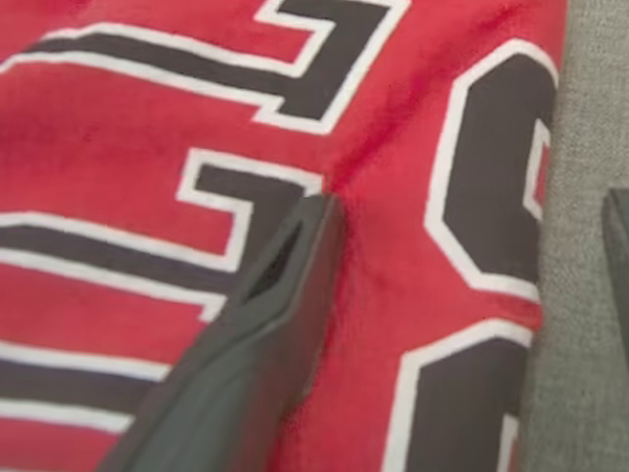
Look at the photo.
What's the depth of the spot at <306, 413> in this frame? 87 mm.
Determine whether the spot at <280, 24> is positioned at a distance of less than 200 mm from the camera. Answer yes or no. Yes.
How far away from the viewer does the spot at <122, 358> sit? 93 mm.
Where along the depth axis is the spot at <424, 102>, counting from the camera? 100 mm.
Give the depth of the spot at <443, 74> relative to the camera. 102 mm.
